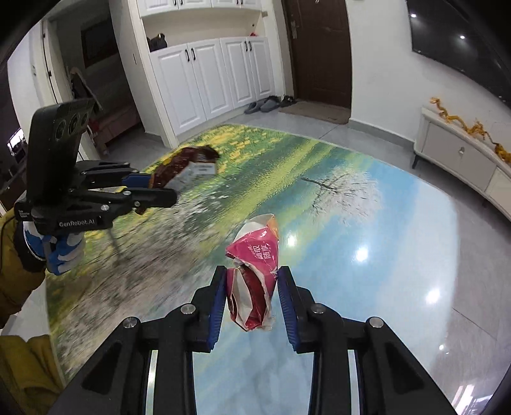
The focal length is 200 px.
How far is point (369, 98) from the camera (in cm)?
111.7
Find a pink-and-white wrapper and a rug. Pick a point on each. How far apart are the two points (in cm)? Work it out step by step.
Pink-and-white wrapper: at (254, 248), depth: about 11.8 cm
Rug: at (334, 114), depth: about 167.2 cm
Difference across the image: about 141.2 cm
Depth difference = 167.2 - 11.8 = 155.4 cm
Total distance = sqrt(difference across the image^2 + depth difference^2) = sqrt(141.2^2 + 155.4^2) = 210.0 cm
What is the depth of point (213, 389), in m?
0.113
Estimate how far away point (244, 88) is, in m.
1.769
